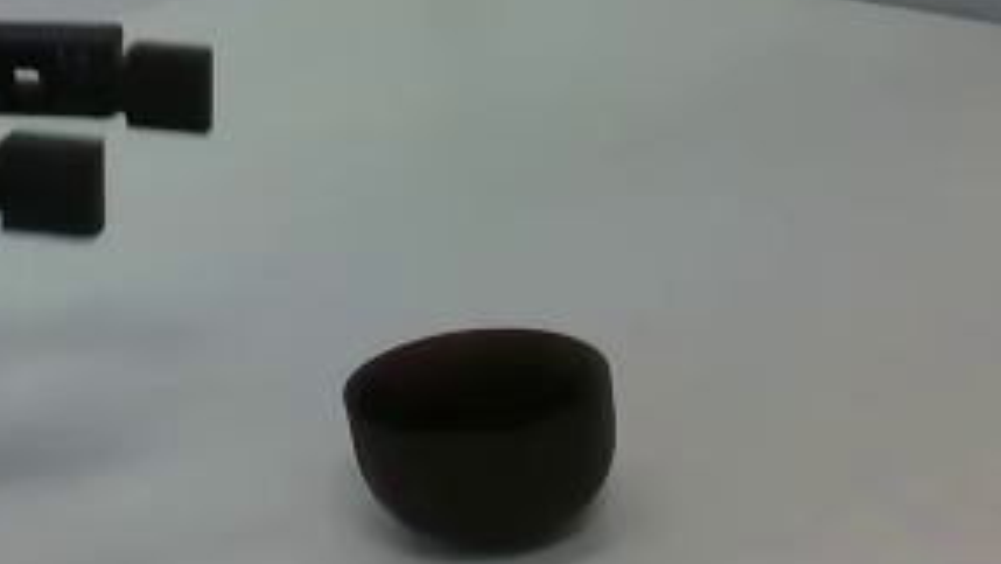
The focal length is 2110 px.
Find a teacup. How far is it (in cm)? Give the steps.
Position in the image: (484, 432)
Opposite edges: (355, 443), (614, 443)
Size in the image = 614 - 355 = 259 px
Physical size ≈ 4.8 cm
Depth = focal length · physical size / size in the image = 2110 · 4.8 / 259 = 39.1 cm
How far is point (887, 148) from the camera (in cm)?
59.3
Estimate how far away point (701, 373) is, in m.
0.464
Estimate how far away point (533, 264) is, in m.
0.541
